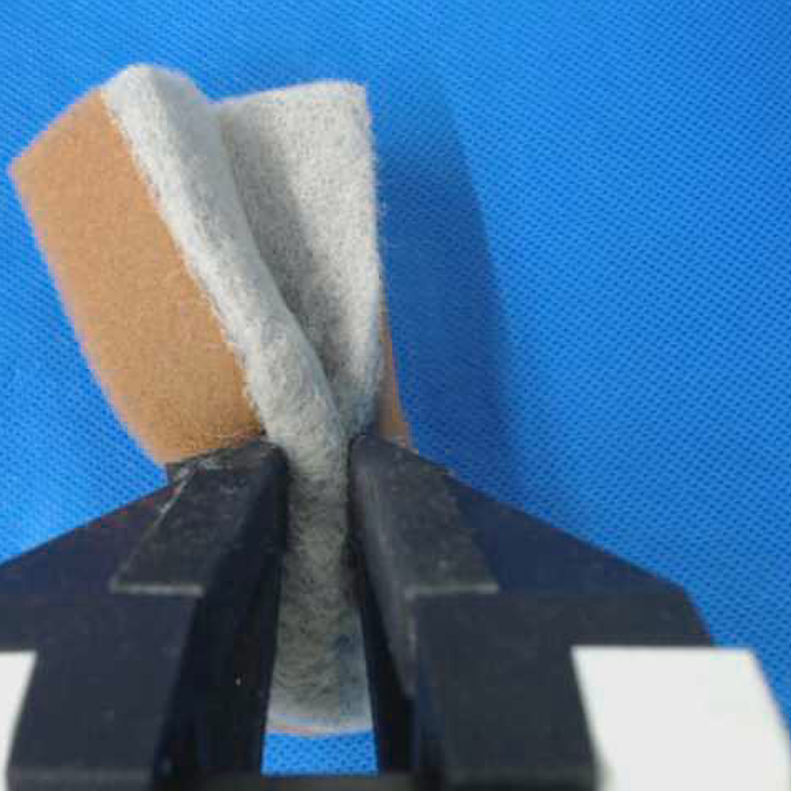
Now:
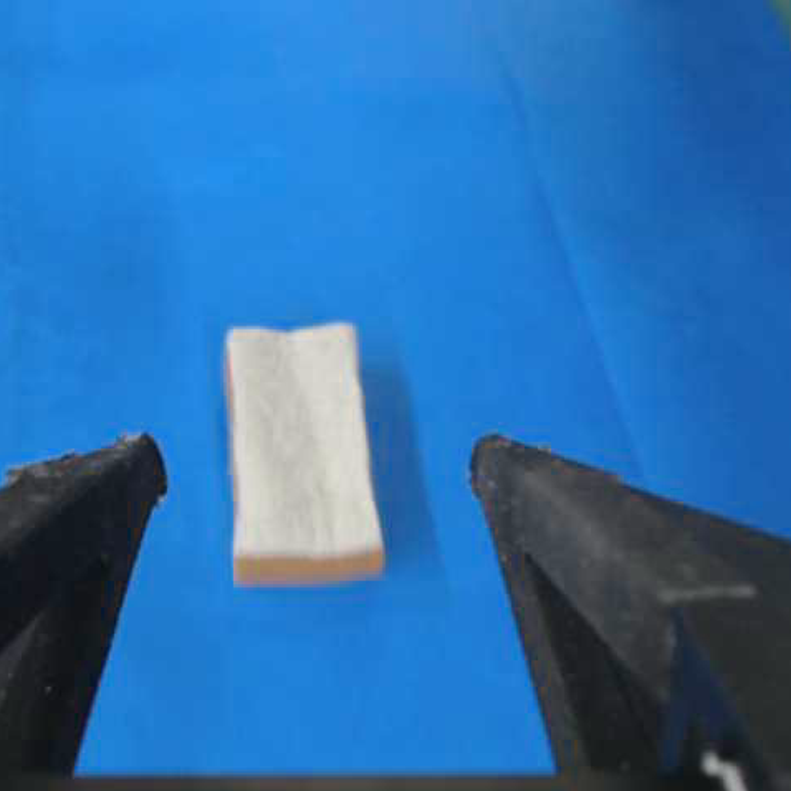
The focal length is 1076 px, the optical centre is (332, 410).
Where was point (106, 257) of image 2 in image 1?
out of view
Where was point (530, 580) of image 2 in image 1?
on the gripper
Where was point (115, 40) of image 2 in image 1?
out of view
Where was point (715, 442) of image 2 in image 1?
out of view
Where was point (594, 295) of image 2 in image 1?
out of view
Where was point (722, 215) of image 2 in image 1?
out of view
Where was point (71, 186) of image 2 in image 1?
out of view
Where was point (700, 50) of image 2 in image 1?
out of view
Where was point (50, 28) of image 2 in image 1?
out of view
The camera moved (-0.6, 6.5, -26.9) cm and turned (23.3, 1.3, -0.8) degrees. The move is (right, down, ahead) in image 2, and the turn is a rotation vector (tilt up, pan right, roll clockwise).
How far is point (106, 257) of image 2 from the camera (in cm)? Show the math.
Same point in image 1: out of view, so can't triangulate
Estimated depth ≈ 49.8 cm
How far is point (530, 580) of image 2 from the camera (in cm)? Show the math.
Same point in image 1: it moves with the camera, so can't triangulate
Estimated depth ≈ 13.3 cm
